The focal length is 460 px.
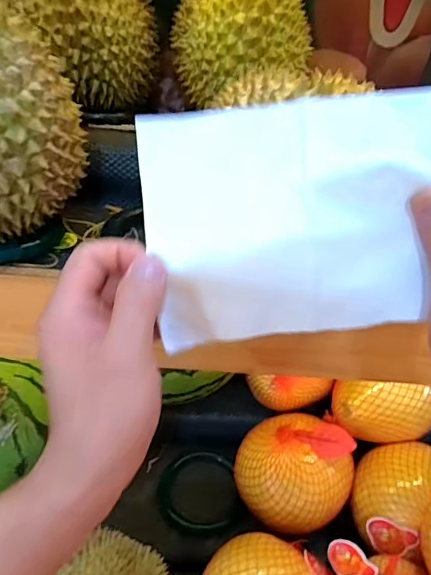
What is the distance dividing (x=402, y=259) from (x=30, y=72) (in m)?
0.300

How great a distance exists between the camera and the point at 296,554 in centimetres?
56.4

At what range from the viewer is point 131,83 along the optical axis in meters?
0.574

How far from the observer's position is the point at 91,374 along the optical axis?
0.221 metres

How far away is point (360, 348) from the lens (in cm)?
44.9

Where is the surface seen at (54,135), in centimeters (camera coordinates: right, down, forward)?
(-12.9, -12.2, 37.5)

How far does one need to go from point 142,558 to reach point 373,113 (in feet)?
1.838

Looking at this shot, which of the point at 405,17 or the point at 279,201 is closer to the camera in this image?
the point at 279,201

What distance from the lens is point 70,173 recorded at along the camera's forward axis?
0.411 meters

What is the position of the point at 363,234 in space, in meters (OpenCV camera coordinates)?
(0.079, -0.028, 0.242)

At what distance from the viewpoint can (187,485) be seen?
0.759 m

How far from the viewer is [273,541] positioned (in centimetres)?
57.2

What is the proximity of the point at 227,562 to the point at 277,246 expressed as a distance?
468 mm

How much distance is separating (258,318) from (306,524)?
49.3 cm

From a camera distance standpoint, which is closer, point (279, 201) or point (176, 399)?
point (279, 201)

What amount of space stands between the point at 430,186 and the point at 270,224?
0.082 meters

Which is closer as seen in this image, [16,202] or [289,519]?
[16,202]

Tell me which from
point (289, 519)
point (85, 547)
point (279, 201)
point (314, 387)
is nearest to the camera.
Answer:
point (279, 201)

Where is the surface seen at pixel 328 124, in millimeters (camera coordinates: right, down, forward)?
(57, -83, 230)

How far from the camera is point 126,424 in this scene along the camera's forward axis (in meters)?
0.225

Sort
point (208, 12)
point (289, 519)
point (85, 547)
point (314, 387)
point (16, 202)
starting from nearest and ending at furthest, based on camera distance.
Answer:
point (16, 202)
point (208, 12)
point (85, 547)
point (289, 519)
point (314, 387)

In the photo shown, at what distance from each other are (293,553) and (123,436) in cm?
44.9

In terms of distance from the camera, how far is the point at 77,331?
226 mm
